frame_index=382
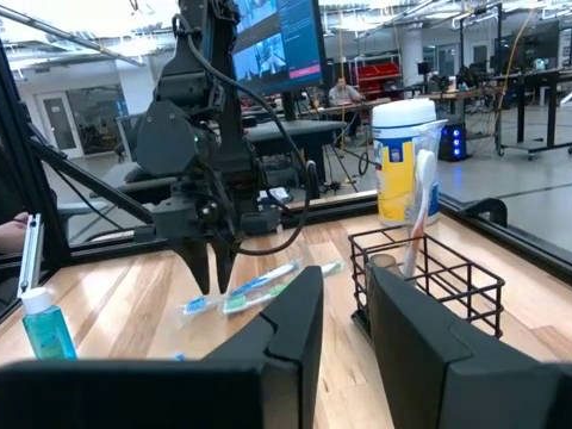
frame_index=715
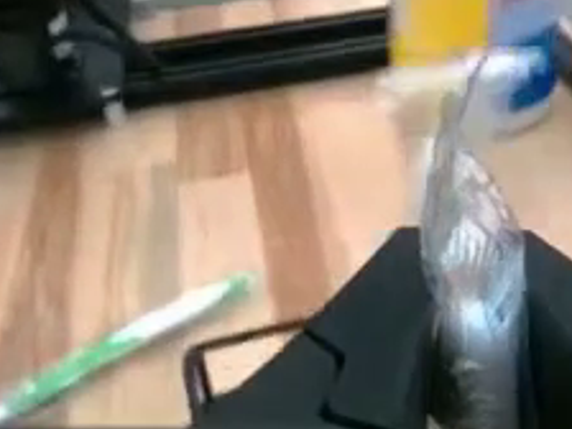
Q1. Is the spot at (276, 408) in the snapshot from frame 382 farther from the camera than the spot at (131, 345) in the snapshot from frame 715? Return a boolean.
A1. false

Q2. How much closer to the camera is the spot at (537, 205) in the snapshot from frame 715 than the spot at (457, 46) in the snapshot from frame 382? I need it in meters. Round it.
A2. 4.6

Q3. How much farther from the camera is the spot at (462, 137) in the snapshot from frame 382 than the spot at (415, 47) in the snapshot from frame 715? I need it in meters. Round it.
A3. 4.2

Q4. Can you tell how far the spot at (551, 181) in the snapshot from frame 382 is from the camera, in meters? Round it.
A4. 3.5

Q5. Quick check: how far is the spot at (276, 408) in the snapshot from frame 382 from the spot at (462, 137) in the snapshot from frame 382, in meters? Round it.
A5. 5.3

